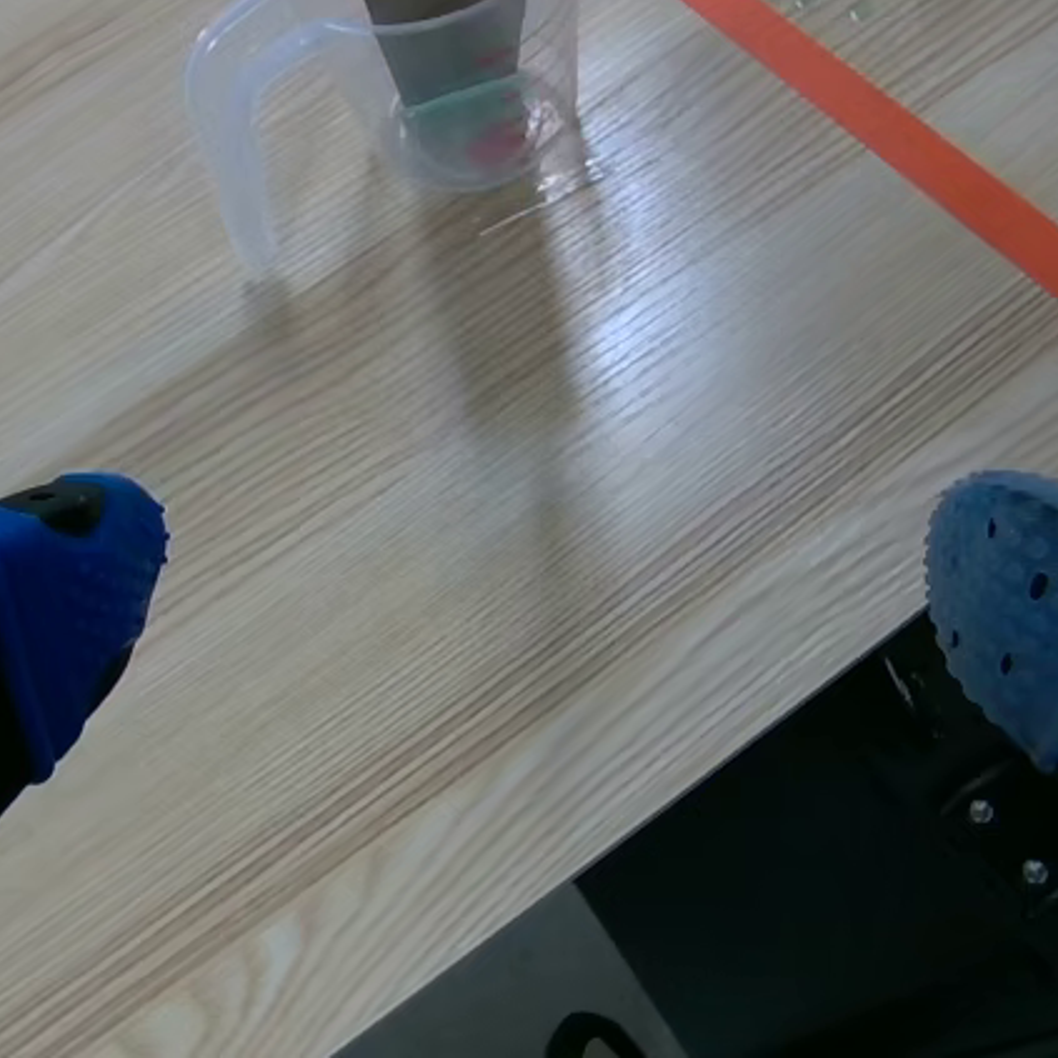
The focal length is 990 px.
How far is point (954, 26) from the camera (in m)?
0.33
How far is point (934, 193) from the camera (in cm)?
30.8
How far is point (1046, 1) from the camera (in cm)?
32.9
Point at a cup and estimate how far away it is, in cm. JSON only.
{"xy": [478, 133], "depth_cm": 31.0}
